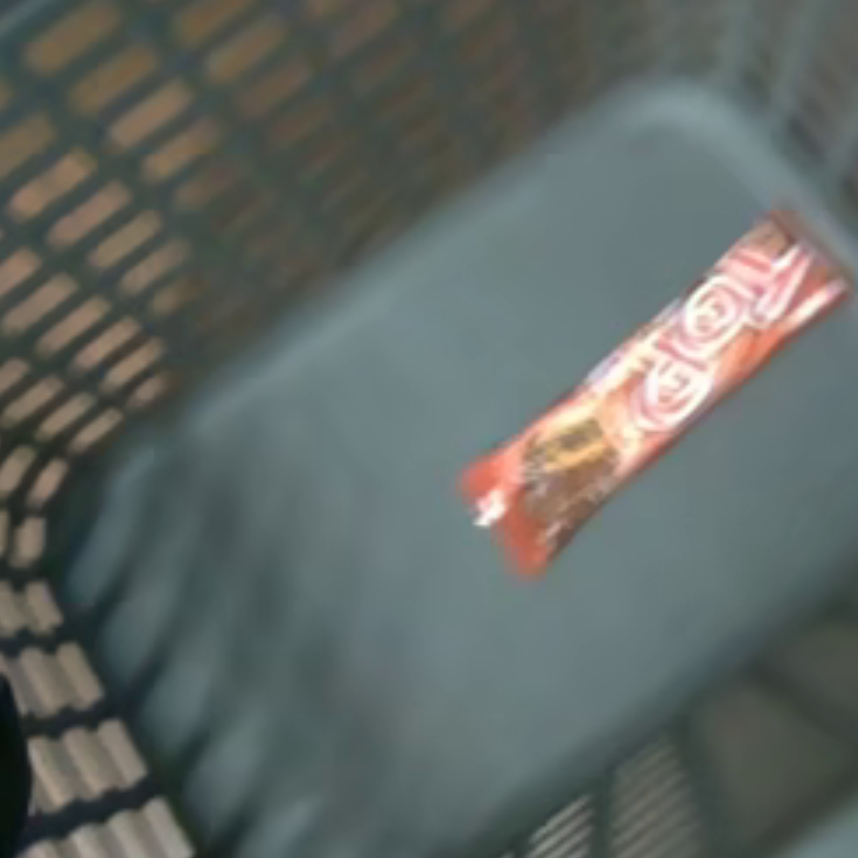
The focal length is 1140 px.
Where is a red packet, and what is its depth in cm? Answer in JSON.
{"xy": [541, 481], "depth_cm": 46.3}
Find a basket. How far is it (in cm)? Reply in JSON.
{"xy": [5, 330], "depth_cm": 38.6}
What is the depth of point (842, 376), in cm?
46.5
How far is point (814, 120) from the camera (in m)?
0.469
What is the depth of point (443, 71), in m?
0.420
